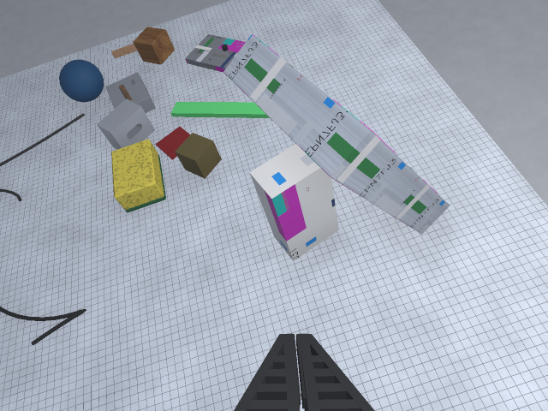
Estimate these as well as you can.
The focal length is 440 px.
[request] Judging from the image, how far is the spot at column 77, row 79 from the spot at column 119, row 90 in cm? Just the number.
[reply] 7
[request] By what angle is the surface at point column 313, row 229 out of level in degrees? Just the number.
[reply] 90
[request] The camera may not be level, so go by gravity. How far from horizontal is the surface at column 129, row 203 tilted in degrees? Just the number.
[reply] 89
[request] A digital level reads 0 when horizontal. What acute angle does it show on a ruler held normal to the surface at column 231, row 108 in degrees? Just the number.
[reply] 90
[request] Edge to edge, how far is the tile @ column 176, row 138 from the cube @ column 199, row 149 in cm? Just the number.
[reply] 2
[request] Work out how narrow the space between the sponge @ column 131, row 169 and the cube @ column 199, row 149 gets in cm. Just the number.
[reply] 3
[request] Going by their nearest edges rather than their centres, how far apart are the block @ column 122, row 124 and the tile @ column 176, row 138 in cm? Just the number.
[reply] 3
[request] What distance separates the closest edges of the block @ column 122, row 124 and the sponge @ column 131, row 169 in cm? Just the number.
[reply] 2
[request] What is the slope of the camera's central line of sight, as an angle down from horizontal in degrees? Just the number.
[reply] 53
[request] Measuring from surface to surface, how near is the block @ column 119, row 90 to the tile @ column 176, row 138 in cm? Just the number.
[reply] 7
